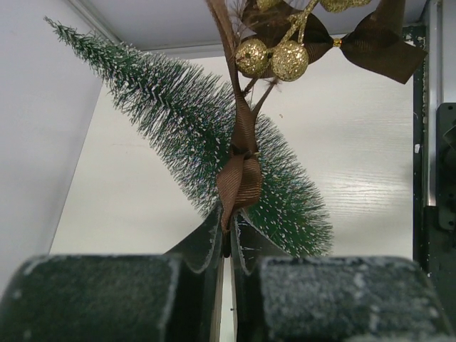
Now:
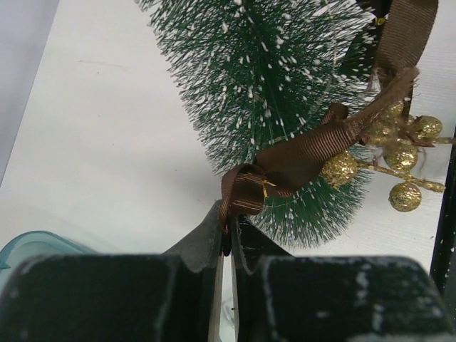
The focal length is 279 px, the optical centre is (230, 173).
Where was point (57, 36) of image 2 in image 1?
[95, 127]
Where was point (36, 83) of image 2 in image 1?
[79, 164]
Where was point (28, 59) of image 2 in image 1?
[73, 147]
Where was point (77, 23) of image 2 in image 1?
[110, 116]
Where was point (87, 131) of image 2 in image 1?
[119, 199]
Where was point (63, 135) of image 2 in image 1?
[100, 204]
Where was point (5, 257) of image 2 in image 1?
hidden
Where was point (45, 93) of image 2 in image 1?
[86, 172]
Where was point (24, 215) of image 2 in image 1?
hidden
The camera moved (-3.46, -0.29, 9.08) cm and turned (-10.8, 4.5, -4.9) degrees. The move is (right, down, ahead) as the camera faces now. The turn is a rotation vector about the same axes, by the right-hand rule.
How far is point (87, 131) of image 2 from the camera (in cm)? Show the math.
Match in image 1: (119, 199)
Lens distortion: small
Without the rotation = (119, 199) rotated by (10.8, -4.5, 4.9) degrees = (93, 135)
Parallax in x = 93 - 87 = 6 px, too small to triangulate
Depth ≈ 48.5 cm
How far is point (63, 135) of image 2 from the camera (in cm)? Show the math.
Match in image 1: (100, 204)
Lens distortion: small
Without the rotation = (100, 204) rotated by (10.8, -4.5, 4.9) degrees = (72, 139)
Parallax in x = 72 - 63 = 9 px, too small to triangulate
Depth ≈ 49.6 cm
